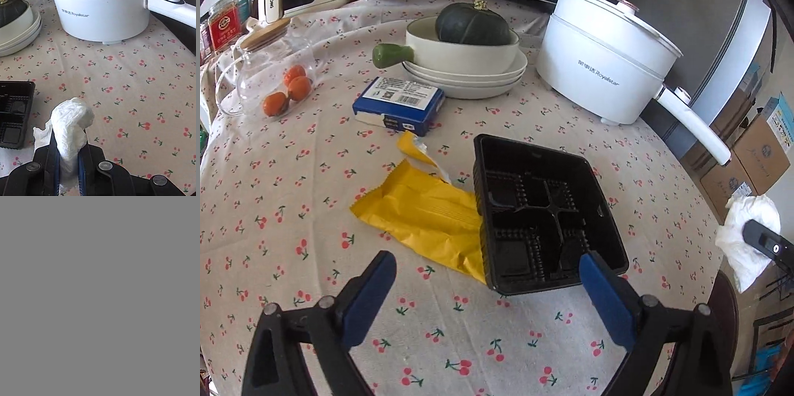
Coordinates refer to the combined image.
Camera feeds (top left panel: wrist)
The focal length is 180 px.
From where this photo was taken, how far away is the crumpled white tissue located at x=72, y=127? I need it in cm. Digits only. -> 9.7
From where this photo was taken, how far away is the point at x=4, y=1? I need it in cm. Digits only. -> 31.5
i need the depth for the point at x=81, y=22
I need it in cm. Digits only. -> 31.3
How far is the point at x=4, y=30 from where the picture was taken? I need it in cm. Digits only. -> 30.4
How far into the scene is the point at x=50, y=90, counting from the camera? I need it in cm. Digits only. -> 29.2
depth check: the point at x=188, y=178 vs the point at x=82, y=79, which is farther -> point at x=82, y=79
From this vantage point, how far off is the point at x=70, y=22? I need it in cm. Digits only. -> 32.6
